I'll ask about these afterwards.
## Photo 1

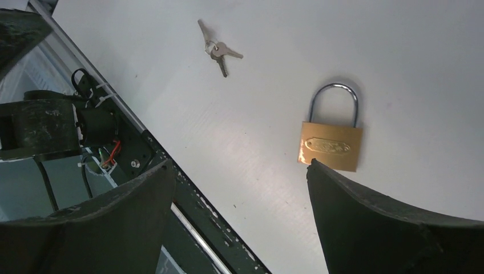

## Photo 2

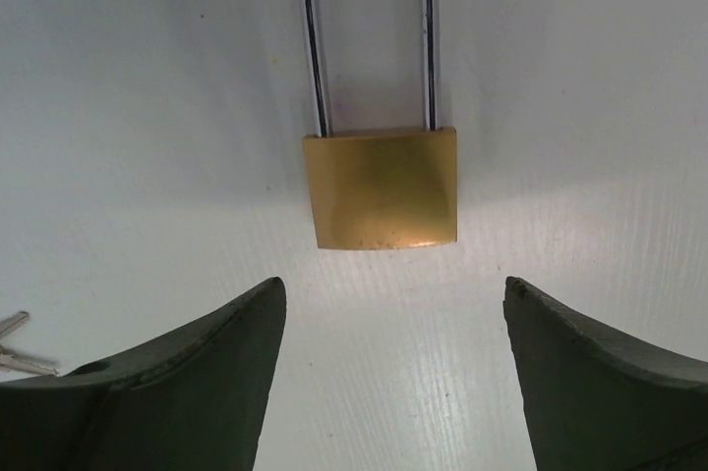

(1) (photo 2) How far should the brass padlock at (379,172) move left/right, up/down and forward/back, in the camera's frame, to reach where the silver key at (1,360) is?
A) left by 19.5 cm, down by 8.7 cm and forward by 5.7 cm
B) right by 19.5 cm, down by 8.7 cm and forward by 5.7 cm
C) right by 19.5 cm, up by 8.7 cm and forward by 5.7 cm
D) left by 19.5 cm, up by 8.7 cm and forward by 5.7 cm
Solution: A
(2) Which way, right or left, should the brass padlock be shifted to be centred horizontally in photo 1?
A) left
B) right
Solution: A
